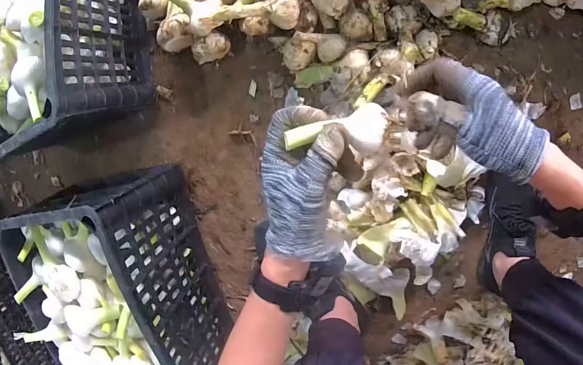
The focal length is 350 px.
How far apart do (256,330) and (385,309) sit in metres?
0.34

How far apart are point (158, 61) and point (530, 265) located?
62.4 cm

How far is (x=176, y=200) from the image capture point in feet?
1.78

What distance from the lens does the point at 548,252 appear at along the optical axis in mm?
494

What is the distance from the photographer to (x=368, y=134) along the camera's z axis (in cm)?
27.6

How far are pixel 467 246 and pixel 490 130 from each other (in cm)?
36.1

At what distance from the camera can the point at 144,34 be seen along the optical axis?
0.49 metres

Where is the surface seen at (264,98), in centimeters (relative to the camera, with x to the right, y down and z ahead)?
(-4.2, -12.1, 50.1)

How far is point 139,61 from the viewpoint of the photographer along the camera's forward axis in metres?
0.50

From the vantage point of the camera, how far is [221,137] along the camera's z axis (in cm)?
53.3

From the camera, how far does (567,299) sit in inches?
10.23

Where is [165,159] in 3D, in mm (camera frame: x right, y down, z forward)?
(-215, -37, 565)

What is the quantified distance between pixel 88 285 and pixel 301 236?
36.1cm

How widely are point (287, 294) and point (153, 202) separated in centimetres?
26.3

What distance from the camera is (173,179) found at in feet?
1.76

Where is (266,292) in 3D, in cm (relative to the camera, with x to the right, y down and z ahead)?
(-2.6, 10.2, 31.8)

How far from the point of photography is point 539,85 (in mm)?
418
